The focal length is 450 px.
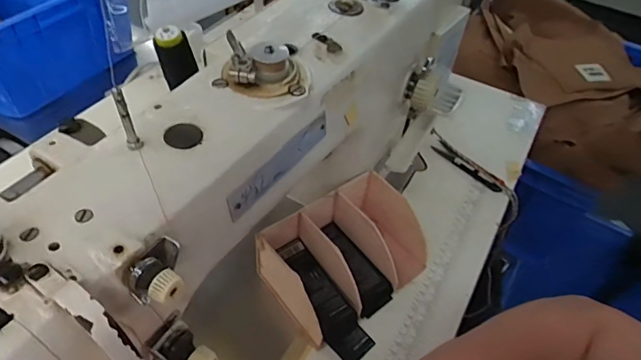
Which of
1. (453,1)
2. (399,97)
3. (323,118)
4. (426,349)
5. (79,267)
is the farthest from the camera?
(453,1)

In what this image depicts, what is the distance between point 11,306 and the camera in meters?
0.183

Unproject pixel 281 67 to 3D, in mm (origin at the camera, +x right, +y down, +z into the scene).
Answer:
(-26, -75, 298)

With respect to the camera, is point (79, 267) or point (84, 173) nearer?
point (79, 267)

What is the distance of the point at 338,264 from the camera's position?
40.7cm

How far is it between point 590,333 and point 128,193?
1.197 ft

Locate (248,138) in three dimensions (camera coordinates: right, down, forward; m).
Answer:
(-0.042, -0.024, 0.262)

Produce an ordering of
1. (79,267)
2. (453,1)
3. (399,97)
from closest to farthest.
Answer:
(79,267)
(399,97)
(453,1)

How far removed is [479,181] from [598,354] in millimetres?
251

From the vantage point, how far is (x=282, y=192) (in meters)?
0.303

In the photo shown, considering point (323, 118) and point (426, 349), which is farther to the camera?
point (426, 349)

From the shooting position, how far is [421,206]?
535 millimetres

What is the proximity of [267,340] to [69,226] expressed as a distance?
0.944 ft

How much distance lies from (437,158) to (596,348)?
29.3 cm

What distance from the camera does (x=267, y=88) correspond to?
0.949ft

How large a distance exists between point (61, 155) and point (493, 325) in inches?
13.85

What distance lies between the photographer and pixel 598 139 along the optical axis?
66.3 centimetres

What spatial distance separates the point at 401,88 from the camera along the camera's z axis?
0.466m

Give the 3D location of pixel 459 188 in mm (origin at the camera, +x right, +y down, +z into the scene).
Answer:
(176, 11, 562)

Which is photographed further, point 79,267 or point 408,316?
point 408,316

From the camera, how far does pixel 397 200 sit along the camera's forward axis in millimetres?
458

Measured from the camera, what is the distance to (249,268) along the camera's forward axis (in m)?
0.433

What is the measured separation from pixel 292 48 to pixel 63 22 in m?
0.869
